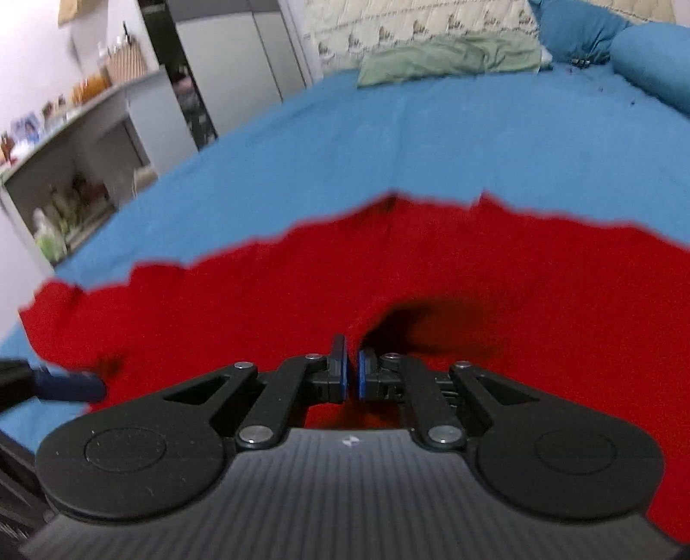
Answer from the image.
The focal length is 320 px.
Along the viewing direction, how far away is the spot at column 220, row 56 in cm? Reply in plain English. The range from the camera to the spot at column 220, row 56 is 94.4 cm.
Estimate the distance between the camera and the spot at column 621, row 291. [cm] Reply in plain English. Along the camera's viewing axis, the spot at column 621, row 291 is 13.1 cm out.
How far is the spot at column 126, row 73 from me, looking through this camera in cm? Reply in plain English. Looking through the camera, the spot at column 126, row 73 is about 62.3 cm away.
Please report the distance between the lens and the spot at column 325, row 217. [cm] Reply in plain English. The range from the camera to the spot at column 325, row 217 is 27.8 cm.
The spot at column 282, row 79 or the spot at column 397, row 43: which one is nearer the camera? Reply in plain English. Between the spot at column 282, row 79 and the spot at column 397, row 43, the lens is nearest to the spot at column 397, row 43.
